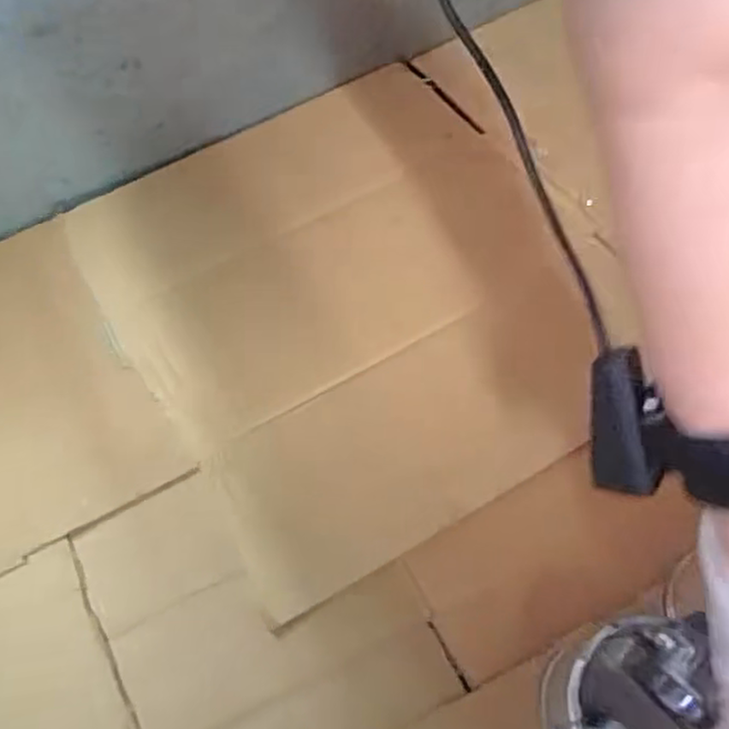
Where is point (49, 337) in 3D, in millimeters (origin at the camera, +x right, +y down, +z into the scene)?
(-286, -24, 573)

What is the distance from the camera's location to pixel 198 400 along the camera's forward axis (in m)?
0.55

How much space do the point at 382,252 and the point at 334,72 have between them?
0.751 feet

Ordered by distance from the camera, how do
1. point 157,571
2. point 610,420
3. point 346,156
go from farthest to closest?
point 346,156 → point 157,571 → point 610,420

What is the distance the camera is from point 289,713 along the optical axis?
0.45 m

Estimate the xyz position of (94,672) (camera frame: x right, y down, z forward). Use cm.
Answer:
(-18.8, 21.3, 44.5)

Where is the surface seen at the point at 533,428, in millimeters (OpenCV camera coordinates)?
(122, 48, 533)

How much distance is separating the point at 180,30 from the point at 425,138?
0.858ft

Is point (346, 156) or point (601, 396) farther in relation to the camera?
point (346, 156)

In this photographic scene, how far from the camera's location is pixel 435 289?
0.61 metres

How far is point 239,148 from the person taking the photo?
676 mm

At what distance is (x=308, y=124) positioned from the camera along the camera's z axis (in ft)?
2.29

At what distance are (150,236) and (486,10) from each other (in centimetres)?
42.7

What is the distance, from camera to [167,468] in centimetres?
51.8

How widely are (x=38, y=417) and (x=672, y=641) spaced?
47.9 cm

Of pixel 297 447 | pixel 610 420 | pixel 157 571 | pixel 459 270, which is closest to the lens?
pixel 610 420

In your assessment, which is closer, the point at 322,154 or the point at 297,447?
the point at 297,447

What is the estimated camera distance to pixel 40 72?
51.9cm

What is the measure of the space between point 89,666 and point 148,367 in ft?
0.77

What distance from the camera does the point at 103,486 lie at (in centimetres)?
50.9

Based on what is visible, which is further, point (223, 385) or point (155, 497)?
point (223, 385)

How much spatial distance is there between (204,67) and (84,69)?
0.362ft

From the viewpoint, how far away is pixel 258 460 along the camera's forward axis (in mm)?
533
